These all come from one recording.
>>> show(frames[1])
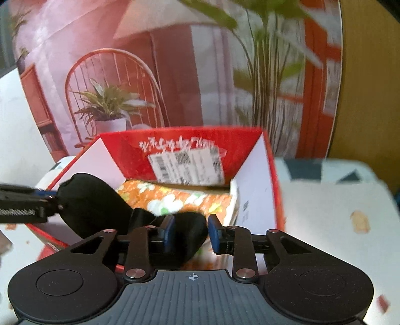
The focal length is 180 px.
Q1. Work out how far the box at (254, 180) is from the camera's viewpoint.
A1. 22.7 centimeters

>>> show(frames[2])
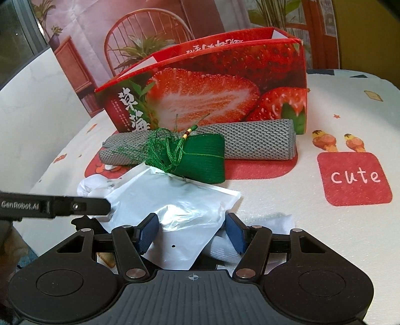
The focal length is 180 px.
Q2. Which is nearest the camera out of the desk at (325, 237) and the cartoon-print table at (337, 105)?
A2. the desk

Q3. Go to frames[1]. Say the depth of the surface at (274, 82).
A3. 39.5 centimeters

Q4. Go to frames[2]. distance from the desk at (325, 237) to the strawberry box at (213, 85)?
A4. 20.4 centimeters

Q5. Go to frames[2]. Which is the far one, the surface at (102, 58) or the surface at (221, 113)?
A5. the surface at (102, 58)

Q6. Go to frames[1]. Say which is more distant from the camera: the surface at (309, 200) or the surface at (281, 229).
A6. the surface at (309, 200)

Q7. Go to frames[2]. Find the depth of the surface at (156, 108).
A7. 25.6 centimeters

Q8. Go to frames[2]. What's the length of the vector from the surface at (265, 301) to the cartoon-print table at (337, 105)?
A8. 34.6 centimeters

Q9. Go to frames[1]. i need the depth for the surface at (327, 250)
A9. 21.5 centimeters

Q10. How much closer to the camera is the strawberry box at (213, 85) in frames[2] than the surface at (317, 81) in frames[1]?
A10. 14.5 centimeters

